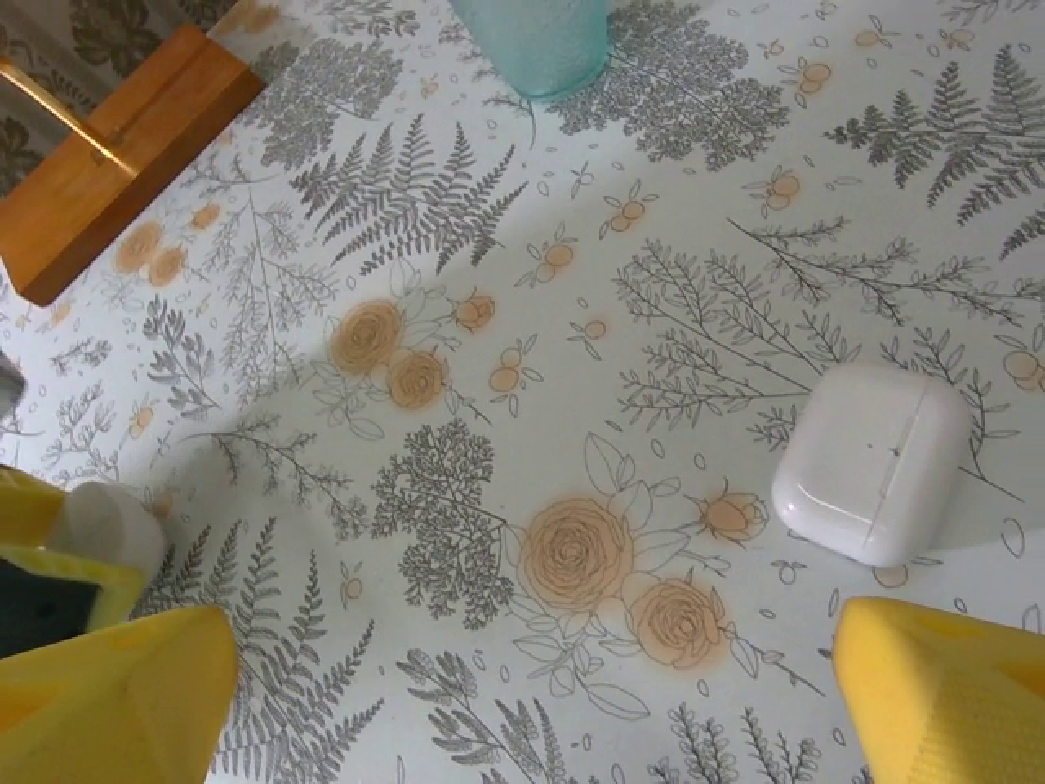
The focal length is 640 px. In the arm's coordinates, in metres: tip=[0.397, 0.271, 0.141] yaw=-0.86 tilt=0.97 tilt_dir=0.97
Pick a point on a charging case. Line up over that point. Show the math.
Charging case: at (876, 448)
Where the gripper would land: (673, 680)
Offset right in the picture ≈ 0.069 m
Offset up in the picture ≈ 0.057 m
Picture right, in the arm's axes = (cos(yaw), sin(yaw)) = (cos(-0.86), sin(-0.86)) = (0.652, -0.758)
Picture up, in the arm's axes = (-sin(yaw), cos(yaw)) = (0.758, 0.652)
Move = offset right × picture right + offset up × picture up = 0.069 × (0.652, -0.758) + 0.057 × (0.758, 0.652) = (0.088, -0.015) m
Target = tip + move = (0.397, 0.271) + (0.088, -0.015) = (0.485, 0.256) m
Distance to move = √(0.088² + (-0.015)²) = 0.089 m
Lined up already (within 0.02 m)? 0.089 ≥ 0.02, so no
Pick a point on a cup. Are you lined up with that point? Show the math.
Cup: at (546, 44)
Where the gripper would land: (673, 680)
Offset right in the picture ≈ -0.018 m
Offset up in the picture ≈ 0.261 m
Picture right, in the arm's axes = (cos(yaw), sin(yaw)) = (cos(-0.86), sin(-0.86)) = (0.652, -0.758)
Picture up, in the arm's axes = (-sin(yaw), cos(yaw)) = (0.758, 0.652)
Move = offset right × picture right + offset up × picture up = -0.018 × (0.652, -0.758) + 0.261 × (0.758, 0.652) = (0.186, 0.184) m
Target = tip + move = (0.397, 0.271) + (0.186, 0.184) = (0.583, 0.455) m
Distance to move = √(0.186² + 0.184²) = 0.262 m
Lined up (within 0.02 m)? 0.262 ≥ 0.02, so no
